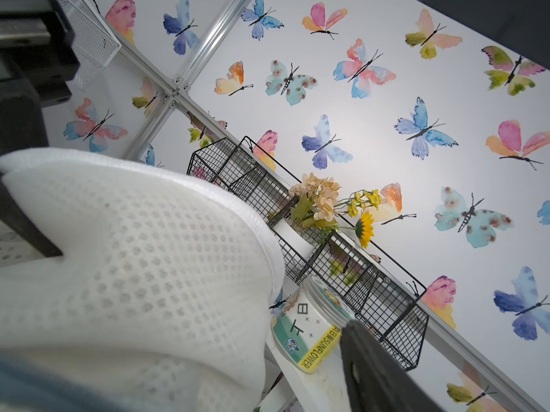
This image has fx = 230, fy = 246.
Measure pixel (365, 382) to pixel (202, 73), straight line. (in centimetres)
82.1 cm.
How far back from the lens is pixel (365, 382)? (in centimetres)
7.3 cm.
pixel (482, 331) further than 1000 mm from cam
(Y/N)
N.
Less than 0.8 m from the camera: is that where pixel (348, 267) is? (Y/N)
Y.
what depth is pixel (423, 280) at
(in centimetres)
55.1 cm.
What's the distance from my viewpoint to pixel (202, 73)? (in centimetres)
71.6 cm.
